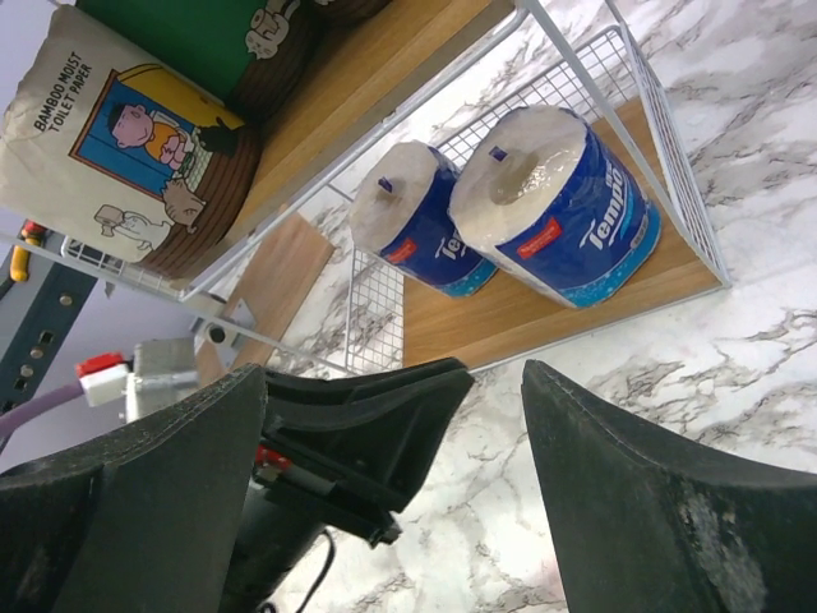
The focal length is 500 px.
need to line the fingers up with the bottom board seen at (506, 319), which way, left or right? Right, I think.
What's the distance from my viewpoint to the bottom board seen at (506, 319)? Roughly 0.435 m.
